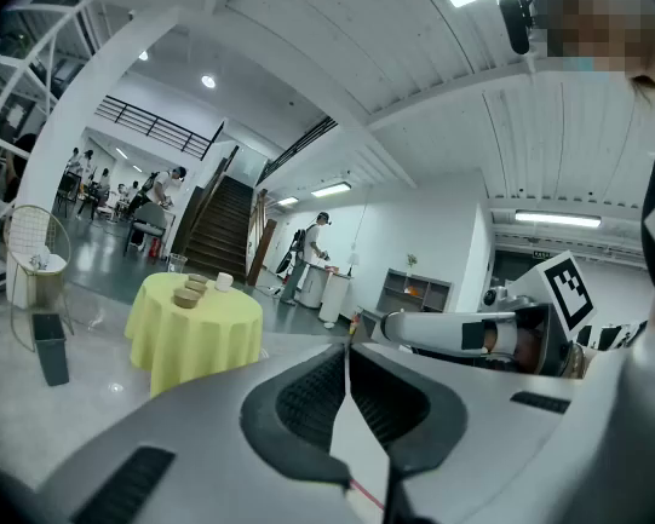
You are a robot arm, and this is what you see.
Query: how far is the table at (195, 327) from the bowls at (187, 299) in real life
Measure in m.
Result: 0.12 metres
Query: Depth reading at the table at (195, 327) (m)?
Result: 0.59 metres
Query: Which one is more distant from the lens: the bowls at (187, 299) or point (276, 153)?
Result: Point (276, 153)
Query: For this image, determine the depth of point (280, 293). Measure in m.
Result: 3.34 metres
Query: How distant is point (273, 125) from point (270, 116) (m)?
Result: 0.40 metres
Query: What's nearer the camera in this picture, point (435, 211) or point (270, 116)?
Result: Point (435, 211)
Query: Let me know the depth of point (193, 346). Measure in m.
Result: 0.58 metres
